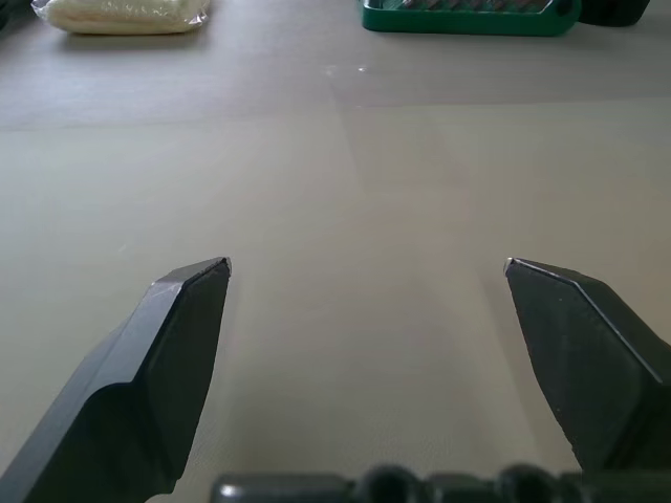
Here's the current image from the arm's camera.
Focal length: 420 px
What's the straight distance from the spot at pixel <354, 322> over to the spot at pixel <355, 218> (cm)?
4.2 cm
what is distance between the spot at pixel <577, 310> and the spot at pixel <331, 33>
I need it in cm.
23.8 cm
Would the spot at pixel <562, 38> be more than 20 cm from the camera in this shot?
yep
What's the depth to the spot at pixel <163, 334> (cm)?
6.6 cm
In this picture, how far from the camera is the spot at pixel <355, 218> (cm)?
14.4 cm
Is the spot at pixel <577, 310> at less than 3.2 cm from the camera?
nope
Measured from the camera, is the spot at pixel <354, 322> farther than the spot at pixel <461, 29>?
nope
